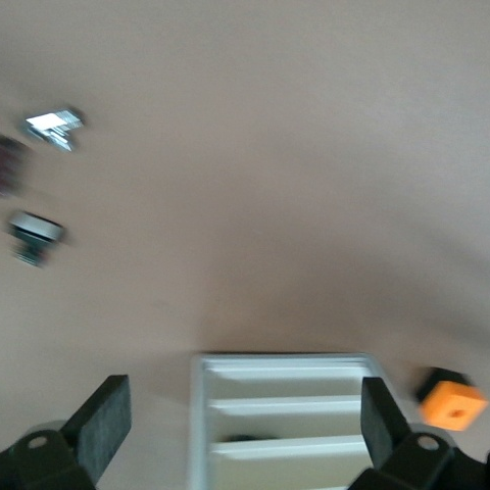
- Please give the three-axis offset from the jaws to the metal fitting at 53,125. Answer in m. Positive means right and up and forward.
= [-0.219, 0.171, 0.265]
